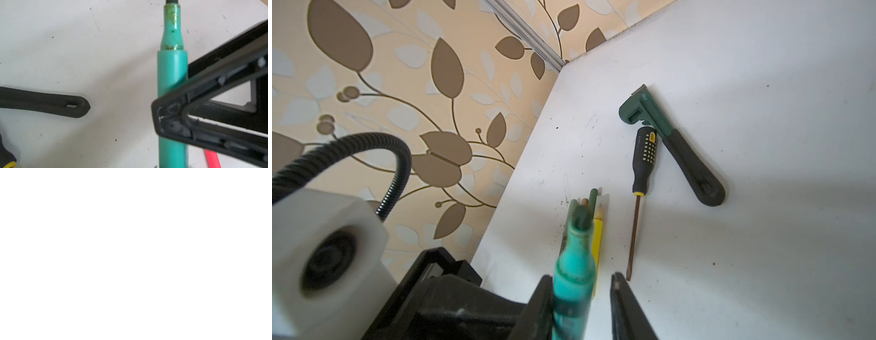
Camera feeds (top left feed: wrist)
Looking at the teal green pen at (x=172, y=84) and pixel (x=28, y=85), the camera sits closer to the teal green pen at (x=172, y=84).
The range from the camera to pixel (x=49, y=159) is 23 centimetres.
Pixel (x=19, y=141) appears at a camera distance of 24 centimetres.
